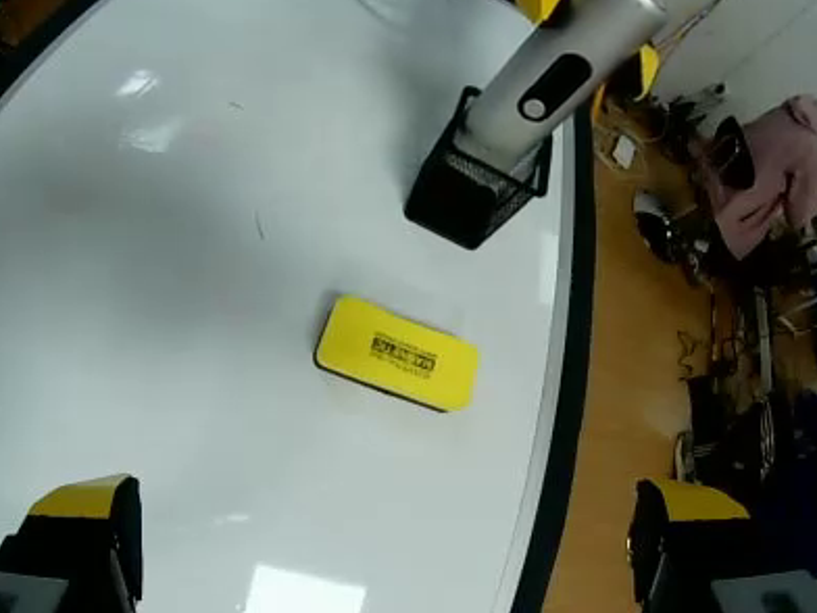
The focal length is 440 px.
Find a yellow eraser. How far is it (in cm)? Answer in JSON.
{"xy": [369, 347], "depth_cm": 29.3}
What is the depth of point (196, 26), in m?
0.363
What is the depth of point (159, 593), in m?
0.208
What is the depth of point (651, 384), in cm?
144.5
